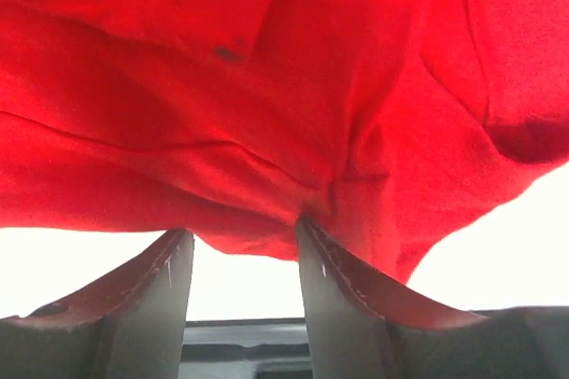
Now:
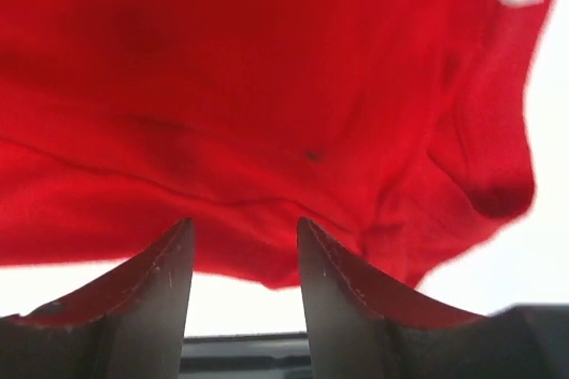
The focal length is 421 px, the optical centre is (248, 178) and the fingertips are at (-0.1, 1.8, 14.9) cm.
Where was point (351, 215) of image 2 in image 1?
[314, 161]
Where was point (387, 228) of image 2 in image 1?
[365, 178]
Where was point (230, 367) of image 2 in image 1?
[192, 358]
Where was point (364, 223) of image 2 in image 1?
[331, 170]
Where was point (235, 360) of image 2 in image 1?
[196, 349]
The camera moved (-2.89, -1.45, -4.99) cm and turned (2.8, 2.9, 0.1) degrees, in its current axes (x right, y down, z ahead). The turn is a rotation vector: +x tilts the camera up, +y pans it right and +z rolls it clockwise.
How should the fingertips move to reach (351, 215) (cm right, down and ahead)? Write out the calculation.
Match in image 1: (314, 161)
Lens distortion: small
With the camera's turn undone = (314, 161) rotated by (-2.8, -2.9, -0.1) degrees = (292, 182)
Parallax in x = 292 − 351 = -59 px
Pixels from centre = 292 − 248 = 44 px
Depth = (focal length × move right − pixels from centre × move ahead) ÷ parallax = (421 × (-2.89) − 44 × (-4.99)) ÷ (-59) = (-1216.69 − (-219.56)) ÷ (-59) = -997.13 ÷ (-59) = 16.9 cm
Right of the camera = (x − centre x) × depth ÷ focal length = (351 − 248) × 16.9 ÷ 421 = 4.1 cm
Down from the camera = (y − centre y) × depth ÷ focal length = (215 − 178) × 16.9 ÷ 421 = 1.5 cm
From the fingertips = (right, down, depth) − fingertips = (4.1, 1.5, 16.9) − (-0.1, 1.8, 14.9) = (4.2, -0.3, 2.0) cm
Between the fingers? maybe
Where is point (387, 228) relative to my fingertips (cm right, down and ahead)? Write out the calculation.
Match in image 1: (365, 178)
Lens distortion: small
With the camera's turn undone = (365, 178) rotated by (-2.8, -2.9, -0.1) degrees = (342, 198)
Parallax in x = 342 − 387 = -45 px
Pixels from centre = 342 − 248 = 94 px
Depth = (focal length × move right − pixels from centre × move ahead) ÷ parallax = (421 × (-2.89) − 94 × (-4.99)) ÷ (-45) = (-1216.69 − (-469.06)) ÷ (-45) = -747.63 ÷ (-45) = 16.6 cm
Right of the camera = (x − centre x) × depth ÷ focal length = (387 − 248) × 16.6 ÷ 421 = 5.5 cm
Down from the camera = (y − centre y) × depth ÷ focal length = (228 − 178) × 16.6 ÷ 421 = 2.0 cm
From the fingertips = (right, down, depth) − fingertips = (5.5, 2.0, 16.6) − (-0.1, 1.8, 14.9) = (5.6, 0.2, 1.7) cm
Between the fingers? no
